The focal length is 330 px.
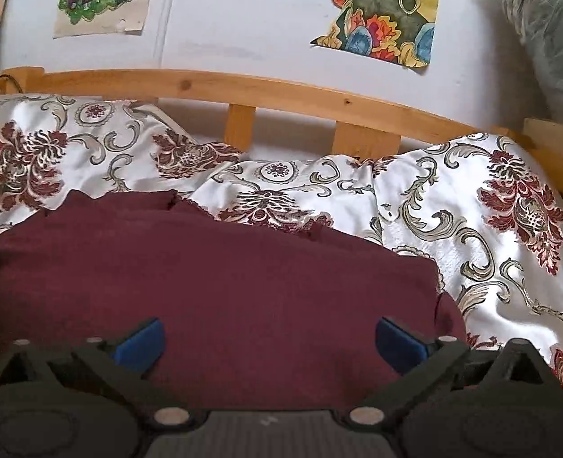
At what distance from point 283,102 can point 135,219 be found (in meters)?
0.337

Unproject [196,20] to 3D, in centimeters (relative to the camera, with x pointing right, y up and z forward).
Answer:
(-16.4, 41.4, 55.0)

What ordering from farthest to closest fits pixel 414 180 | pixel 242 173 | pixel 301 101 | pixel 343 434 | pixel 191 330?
1. pixel 301 101
2. pixel 242 173
3. pixel 414 180
4. pixel 191 330
5. pixel 343 434

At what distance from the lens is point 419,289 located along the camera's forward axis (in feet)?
0.853

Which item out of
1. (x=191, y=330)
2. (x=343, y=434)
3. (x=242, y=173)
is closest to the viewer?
(x=343, y=434)

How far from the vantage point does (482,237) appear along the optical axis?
313mm

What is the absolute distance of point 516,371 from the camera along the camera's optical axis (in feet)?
0.238

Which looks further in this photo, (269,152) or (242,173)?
(269,152)

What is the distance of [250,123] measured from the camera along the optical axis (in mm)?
554

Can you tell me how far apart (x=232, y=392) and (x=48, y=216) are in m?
0.281

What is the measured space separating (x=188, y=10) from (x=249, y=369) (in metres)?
0.653

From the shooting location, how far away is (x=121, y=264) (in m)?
0.245

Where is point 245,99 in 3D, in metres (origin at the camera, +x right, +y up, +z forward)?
(-0.060, 0.222, 0.538)

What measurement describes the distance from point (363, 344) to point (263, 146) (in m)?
0.444

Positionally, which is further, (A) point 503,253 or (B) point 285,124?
(B) point 285,124

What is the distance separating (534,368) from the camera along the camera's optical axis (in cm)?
6.6

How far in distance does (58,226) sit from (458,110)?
0.699m

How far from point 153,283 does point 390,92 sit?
555 millimetres

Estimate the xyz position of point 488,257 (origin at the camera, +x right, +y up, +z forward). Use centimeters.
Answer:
(21.4, -2.7, 29.4)

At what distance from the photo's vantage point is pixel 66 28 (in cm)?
54.0

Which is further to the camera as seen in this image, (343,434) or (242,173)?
(242,173)

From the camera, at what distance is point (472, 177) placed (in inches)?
15.07

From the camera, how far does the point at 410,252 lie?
0.334m
